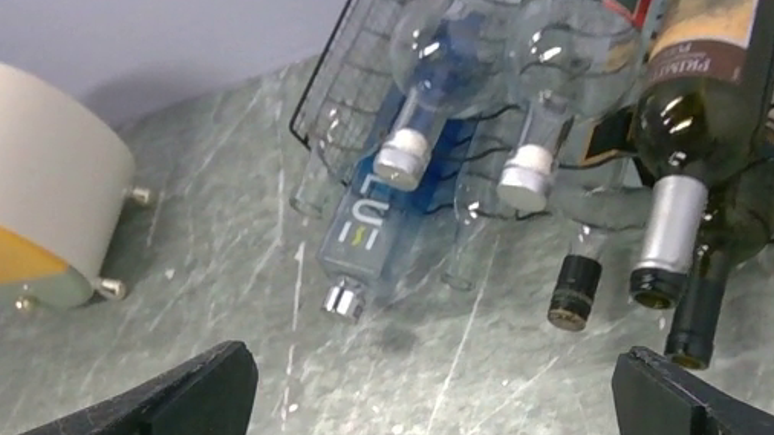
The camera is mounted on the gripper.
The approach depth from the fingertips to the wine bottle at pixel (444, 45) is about 334 mm.
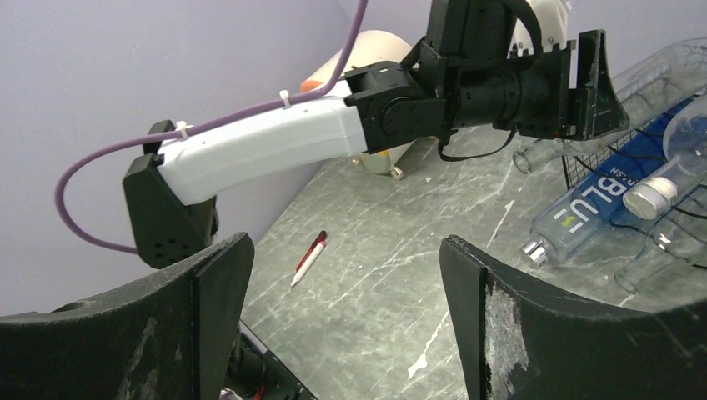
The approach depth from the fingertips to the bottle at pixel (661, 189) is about 139 mm.
